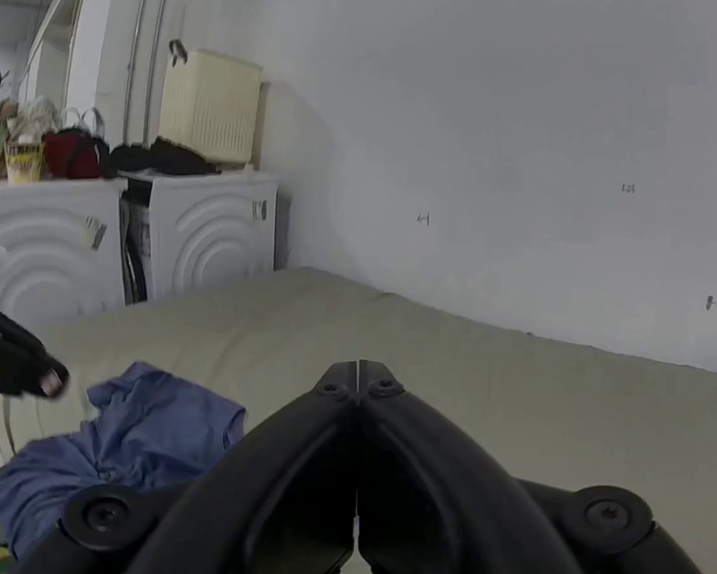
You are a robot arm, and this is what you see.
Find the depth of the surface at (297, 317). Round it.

99 centimetres

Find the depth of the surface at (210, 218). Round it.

118 centimetres

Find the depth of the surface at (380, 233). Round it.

134 centimetres

